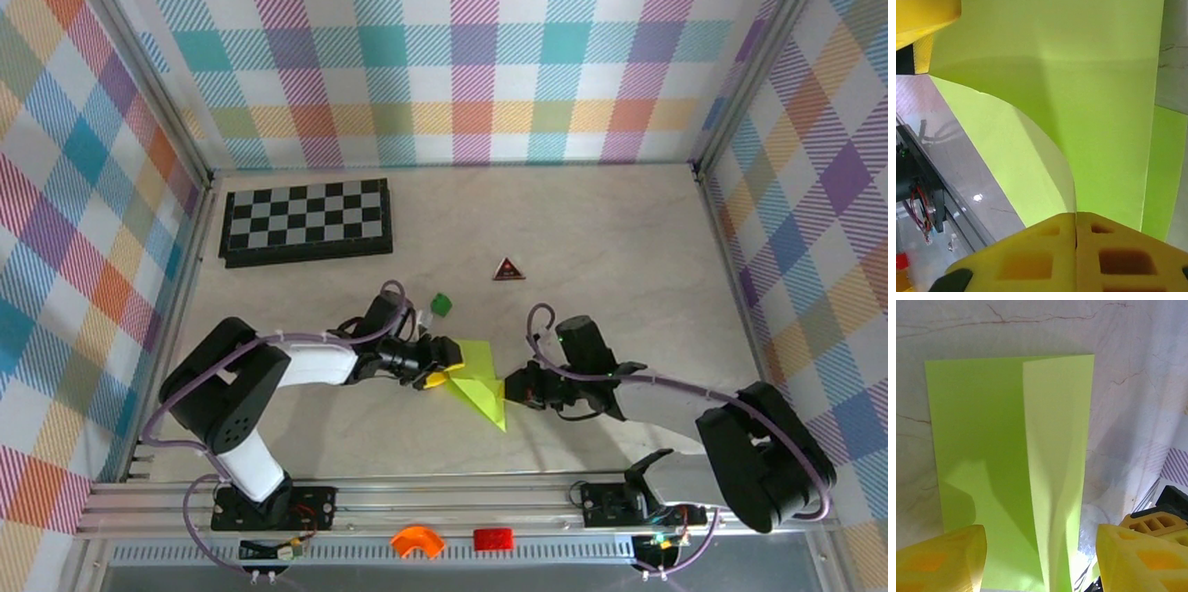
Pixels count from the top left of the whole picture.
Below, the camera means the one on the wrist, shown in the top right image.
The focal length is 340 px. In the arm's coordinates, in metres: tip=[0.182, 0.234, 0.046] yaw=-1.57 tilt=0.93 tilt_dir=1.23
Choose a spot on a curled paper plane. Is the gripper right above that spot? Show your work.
Curled paper plane: pixel (1083, 27)
Where the gripper would land: (1159, 194)
Offset right in the picture: about -0.030 m
Offset up in the picture: about 0.057 m
Picture right, in the arm's axes = (cos(yaw), sin(yaw)) = (cos(-1.57), sin(-1.57)) = (0.001, -1.000)
Picture up, in the arm's axes = (-sin(yaw), cos(yaw)) = (1.000, 0.001)
Move = offset right * picture right + offset up * picture up = -0.030 * (0.001, -1.000) + 0.057 * (1.000, 0.001) = (0.057, 0.030) m
New position = tip + move = (0.182, 0.234) + (0.057, 0.030) = (0.239, 0.264) m
Distance to move = sqrt(0.057^2 + 0.030^2) = 0.064 m
Lined up (within 0.02 m)? 0.064 >= 0.02, so no
